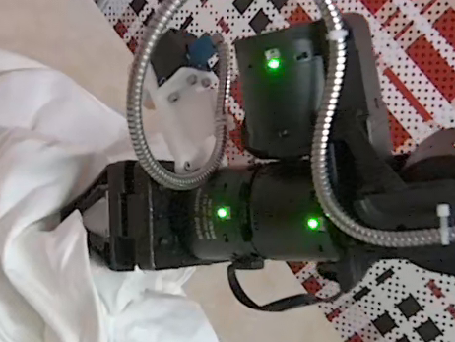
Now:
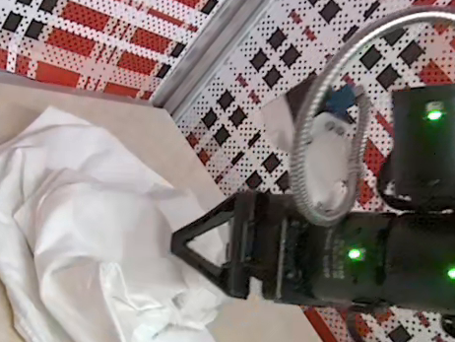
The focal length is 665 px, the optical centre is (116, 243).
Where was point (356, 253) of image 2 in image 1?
moved
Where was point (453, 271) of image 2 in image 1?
moved
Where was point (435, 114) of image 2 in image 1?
moved
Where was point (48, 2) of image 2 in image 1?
out of view
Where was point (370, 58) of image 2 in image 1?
out of view
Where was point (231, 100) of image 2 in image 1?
out of view
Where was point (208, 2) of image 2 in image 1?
out of view
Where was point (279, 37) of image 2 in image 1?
out of view
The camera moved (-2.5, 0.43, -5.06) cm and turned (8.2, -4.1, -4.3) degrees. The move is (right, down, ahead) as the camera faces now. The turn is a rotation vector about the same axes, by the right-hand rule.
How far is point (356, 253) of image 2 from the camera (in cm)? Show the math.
Match in image 1: it moved, so can't triangulate
Depth ≈ 40.5 cm
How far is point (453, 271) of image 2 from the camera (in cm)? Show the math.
Match in image 1: it moved, so can't triangulate
Depth ≈ 36.5 cm
